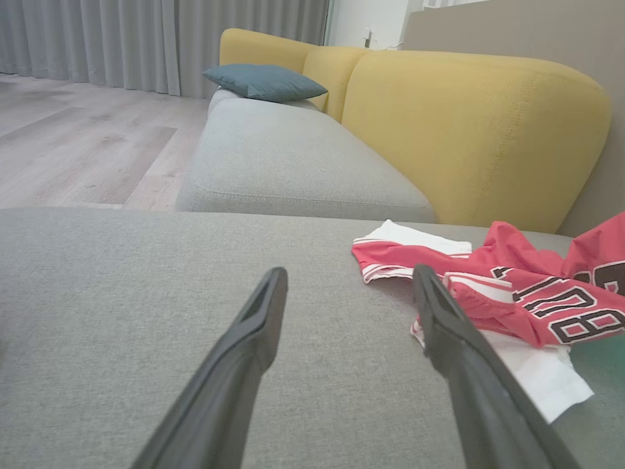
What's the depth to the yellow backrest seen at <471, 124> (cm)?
68.8 cm
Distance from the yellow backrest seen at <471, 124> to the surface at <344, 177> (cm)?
31.1 cm
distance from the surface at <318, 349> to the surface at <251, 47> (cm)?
283.6 cm
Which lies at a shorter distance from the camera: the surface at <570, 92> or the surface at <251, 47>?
The surface at <570, 92>
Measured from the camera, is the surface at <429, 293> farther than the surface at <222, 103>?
No
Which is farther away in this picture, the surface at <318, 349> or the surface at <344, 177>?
The surface at <344, 177>
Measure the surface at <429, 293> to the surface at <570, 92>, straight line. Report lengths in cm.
75.3 cm
